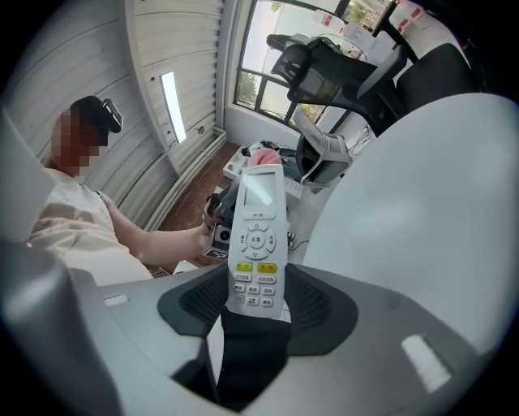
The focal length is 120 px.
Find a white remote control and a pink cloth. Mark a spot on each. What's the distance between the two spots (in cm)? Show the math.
White remote control: pixel (258, 250), depth ≈ 9.5 cm
Pink cloth: pixel (265, 156), depth ≈ 16.7 cm
Difference across the image ≈ 10.7 cm
Depth difference = 16.7 - 9.5 = 7.2 cm
Distance = sqrt(difference across the image^2 + depth difference^2) = sqrt(10.7^2 + 7.2^2) = 12.9 cm
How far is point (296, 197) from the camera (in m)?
2.986
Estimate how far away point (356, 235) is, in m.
0.186
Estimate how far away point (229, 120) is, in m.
3.361
